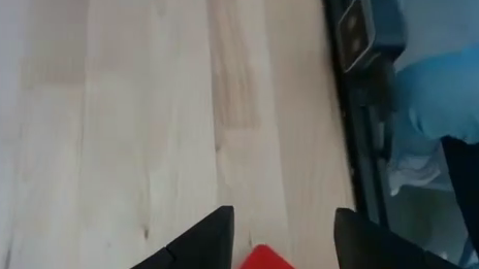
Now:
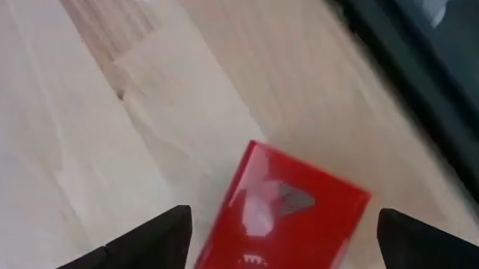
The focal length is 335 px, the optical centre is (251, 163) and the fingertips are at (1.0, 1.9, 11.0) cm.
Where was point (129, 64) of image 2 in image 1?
[231, 136]
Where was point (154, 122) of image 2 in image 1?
[229, 174]
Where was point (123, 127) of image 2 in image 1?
[209, 167]
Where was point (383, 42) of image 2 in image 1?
[365, 190]
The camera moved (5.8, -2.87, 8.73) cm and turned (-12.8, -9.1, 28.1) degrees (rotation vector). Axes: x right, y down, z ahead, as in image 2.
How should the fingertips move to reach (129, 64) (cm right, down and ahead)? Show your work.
Match in image 1: (231, 136)
Lens distortion: small
Corrected for the turn = (231, 136) rotated by (12.8, 9.1, -28.1) degrees = (253, 61)
Parallax in x = 253 − 129 = 124 px
Pixels from centre = 253 − 251 = 2 px
Depth = (focal length × move right − pixels from centre × move ahead) / parallax = (335 × 5.8 − 2 × 8.73) / 124 = (1943 − 17.46) / 124 = 1925.54 / 124 = 15.5 cm
Right of the camera = (x − centre x) × depth / focal length = (129 − 251) × 15.5 / 335 = -5.6 cm
Down from the camera = (y − centre y) × depth / focal length = (64 − 163) × 15.5 / 335 = -4.6 cm
Offset = (right, down, depth) − fingertips = (-5.6, -4.6, 15.5) − (1.0, 1.9, 11.0) = (-6.6, -6.5, 4.5) cm
Is that point where the fingertips would close? no
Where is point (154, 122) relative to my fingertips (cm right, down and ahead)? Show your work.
Match in image 1: (229, 174)
Lens distortion: small
Corrected for the turn = (229, 174) rotated by (12.8, 9.1, -28.1) degrees = (270, 97)
Parallax in x = 270 − 154 = 116 px
Pixels from centre = 270 − 251 = 19 px
Depth = (focal length × move right − pixels from centre × move ahead) / parallax = (335 × 5.8 − 19 × 8.73) / 116 = (1943 − 165.87) / 116 = 1777.13 / 116 = 15.3 cm
Right of the camera = (x − centre x) × depth / focal length = (154 − 251) × 15.3 / 335 = -4.4 cm
Down from the camera = (y − centre y) × depth / focal length = (122 − 163) × 15.3 / 335 = -1.9 cm
Offset = (right, down, depth) − fingertips = (-4.4, -1.9, 15.3) − (1.0, 1.9, 11.0) = (-5.4, -3.8, 4.3) cm
Is that point where the fingertips would close? no
